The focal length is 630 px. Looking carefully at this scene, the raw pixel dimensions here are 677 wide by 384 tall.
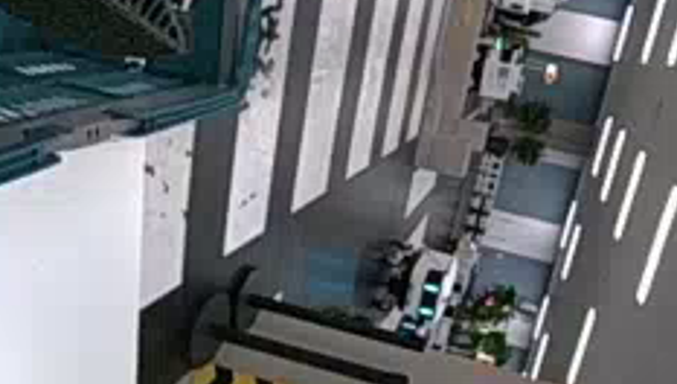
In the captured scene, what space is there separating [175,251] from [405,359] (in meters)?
1.32

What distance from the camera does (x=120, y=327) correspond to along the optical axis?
2.231 feet

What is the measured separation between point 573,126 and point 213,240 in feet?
41.73

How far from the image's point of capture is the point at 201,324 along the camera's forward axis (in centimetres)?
261.2

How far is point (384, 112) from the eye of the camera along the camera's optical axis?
486.9 centimetres

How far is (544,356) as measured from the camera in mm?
11381

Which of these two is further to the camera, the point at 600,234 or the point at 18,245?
the point at 600,234

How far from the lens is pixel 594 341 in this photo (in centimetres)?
784.4

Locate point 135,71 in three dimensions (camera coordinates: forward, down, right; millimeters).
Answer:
(472, -85, -142)

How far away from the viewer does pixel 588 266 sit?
9.83 metres

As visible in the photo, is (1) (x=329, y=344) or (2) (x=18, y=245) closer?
(2) (x=18, y=245)

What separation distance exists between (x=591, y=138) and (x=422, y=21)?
31.852 feet

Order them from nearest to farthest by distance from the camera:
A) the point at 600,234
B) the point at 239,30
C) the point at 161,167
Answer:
the point at 239,30 < the point at 161,167 < the point at 600,234

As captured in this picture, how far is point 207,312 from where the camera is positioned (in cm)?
262.5

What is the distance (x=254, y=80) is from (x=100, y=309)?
2.03 metres

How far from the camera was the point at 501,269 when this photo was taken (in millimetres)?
14519

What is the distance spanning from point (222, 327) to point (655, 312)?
14.678 ft

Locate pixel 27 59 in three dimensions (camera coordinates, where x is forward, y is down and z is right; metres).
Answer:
(0.460, -0.089, -0.208)

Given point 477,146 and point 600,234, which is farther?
point 600,234

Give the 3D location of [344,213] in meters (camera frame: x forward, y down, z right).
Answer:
(4.454, 0.158, 0.054)

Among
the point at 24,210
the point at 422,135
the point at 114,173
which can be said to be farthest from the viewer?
the point at 422,135

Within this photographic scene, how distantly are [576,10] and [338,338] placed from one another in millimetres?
12579

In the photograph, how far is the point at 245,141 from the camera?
8.772ft
